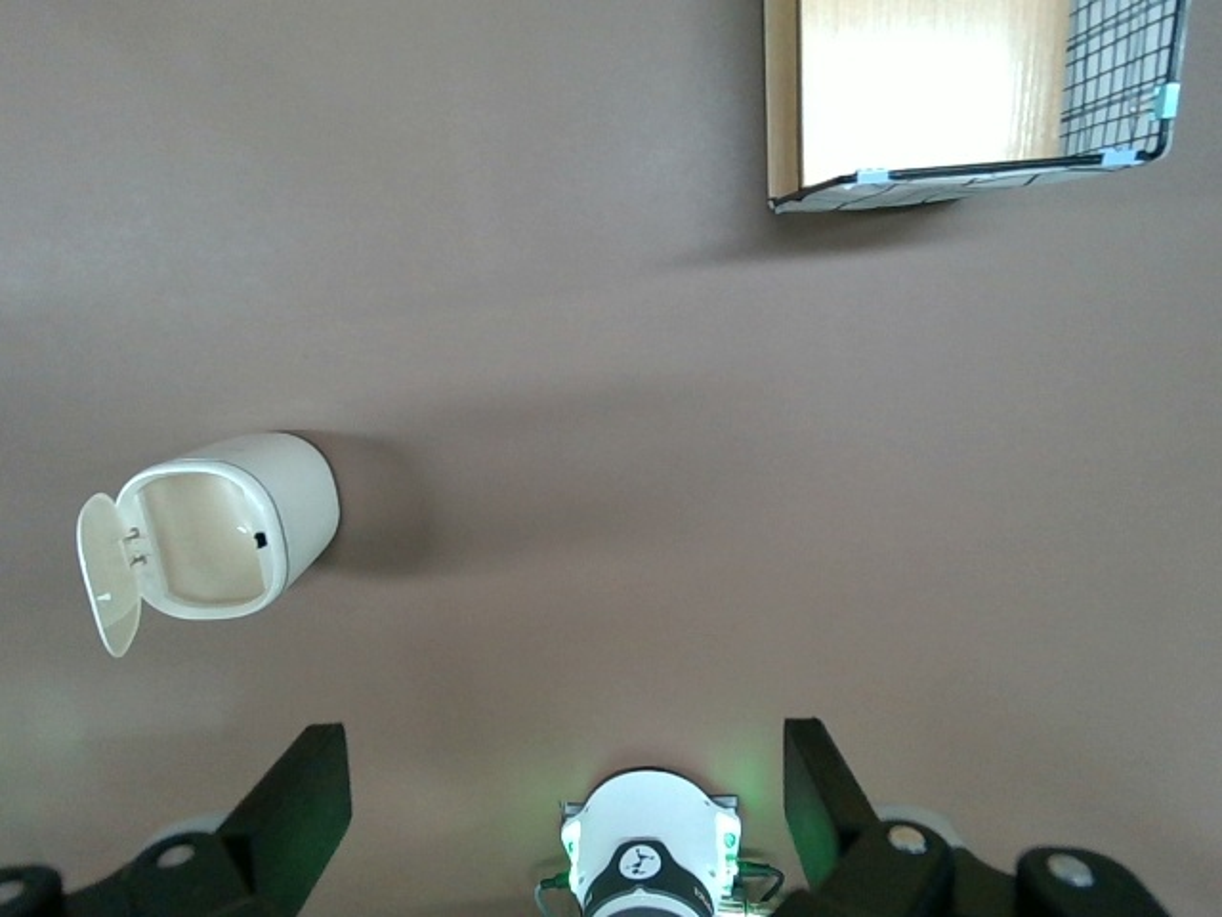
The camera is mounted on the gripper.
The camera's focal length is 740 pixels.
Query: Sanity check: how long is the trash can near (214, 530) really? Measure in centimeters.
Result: About 21.1 centimeters
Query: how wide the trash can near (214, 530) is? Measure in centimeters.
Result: About 13.3 centimeters
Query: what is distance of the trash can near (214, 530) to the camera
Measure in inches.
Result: About 23.1 inches
